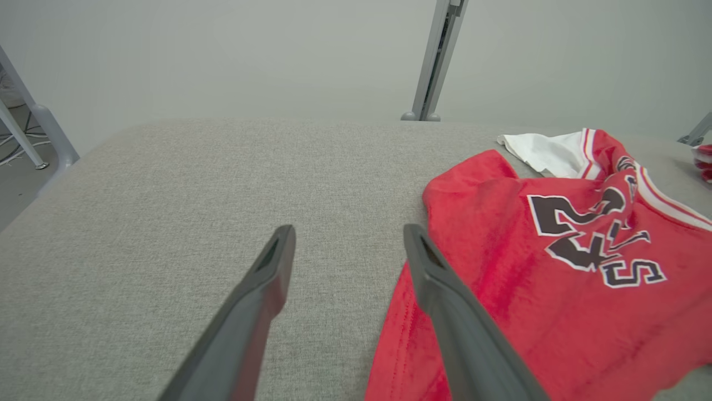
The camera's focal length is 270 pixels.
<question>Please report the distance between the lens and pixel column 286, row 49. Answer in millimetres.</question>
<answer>607 millimetres.</answer>
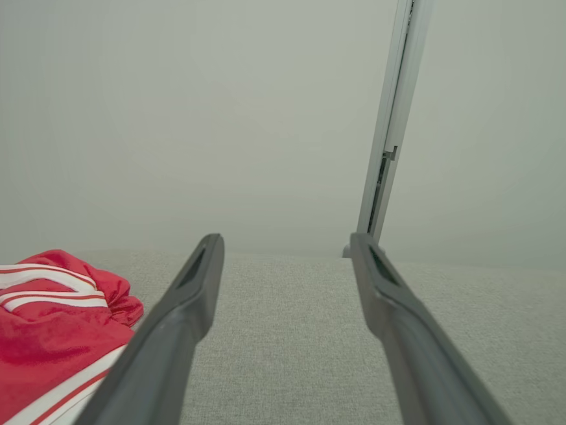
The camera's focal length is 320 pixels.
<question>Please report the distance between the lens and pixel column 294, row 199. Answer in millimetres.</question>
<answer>772 millimetres.</answer>
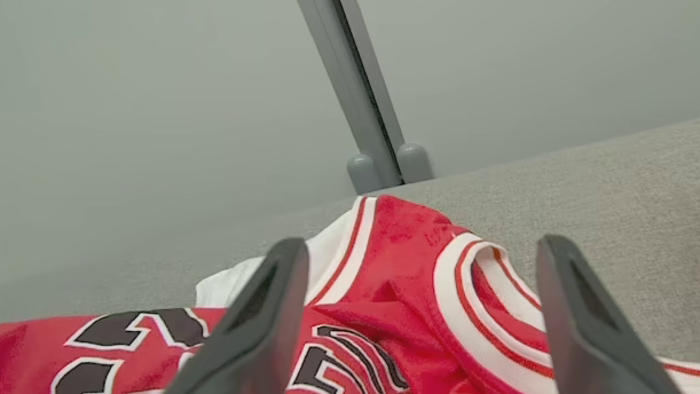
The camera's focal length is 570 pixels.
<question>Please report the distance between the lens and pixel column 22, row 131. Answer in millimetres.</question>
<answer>799 millimetres.</answer>
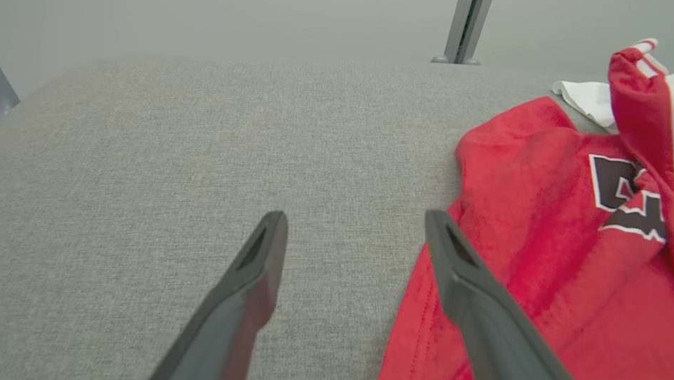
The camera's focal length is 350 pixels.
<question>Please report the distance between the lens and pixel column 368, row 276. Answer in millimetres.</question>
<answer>188 millimetres.</answer>
